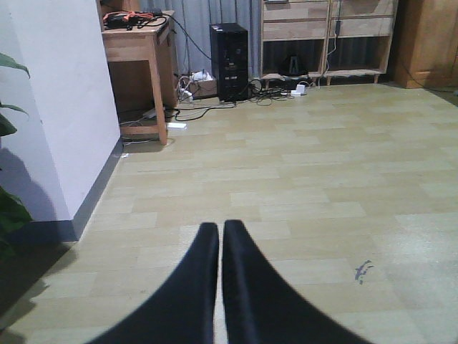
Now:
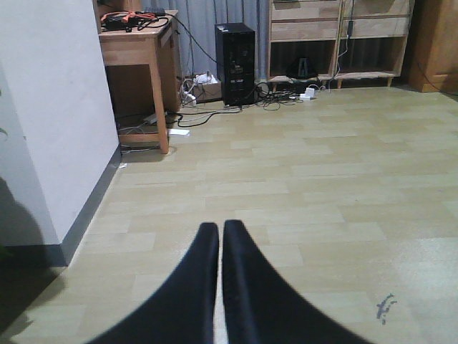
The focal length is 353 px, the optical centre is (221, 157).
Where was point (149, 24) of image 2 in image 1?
[148, 22]
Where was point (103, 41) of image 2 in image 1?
[105, 39]
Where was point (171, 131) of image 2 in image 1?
[169, 124]
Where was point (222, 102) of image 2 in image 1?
[217, 98]
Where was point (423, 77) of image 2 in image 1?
[407, 74]
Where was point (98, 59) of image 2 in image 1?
[102, 54]
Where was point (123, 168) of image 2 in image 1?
[125, 157]
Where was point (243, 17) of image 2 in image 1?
[237, 17]
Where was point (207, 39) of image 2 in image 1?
[203, 38]
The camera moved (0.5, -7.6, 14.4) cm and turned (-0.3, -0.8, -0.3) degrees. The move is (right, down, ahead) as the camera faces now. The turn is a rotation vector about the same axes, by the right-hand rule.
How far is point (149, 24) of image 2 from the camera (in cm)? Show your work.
Match in image 1: (148, 22)
Lens distortion: small
Corrected for the turn = (148, 22) rotated by (0.3, 0.8, 0.3) degrees = (154, 20)
Parallax in x = 154 - 149 = 5 px, too small to triangulate
Estimated depth ≈ 210.7 cm
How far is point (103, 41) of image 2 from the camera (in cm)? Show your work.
Match in image 1: (105, 39)
Lens distortion: small
Corrected for the turn = (105, 39) rotated by (0.3, 0.8, 0.3) degrees = (111, 37)
Parallax in x = 111 - 103 = 8 px, too small to triangulate
Estimated depth ≈ 189.2 cm
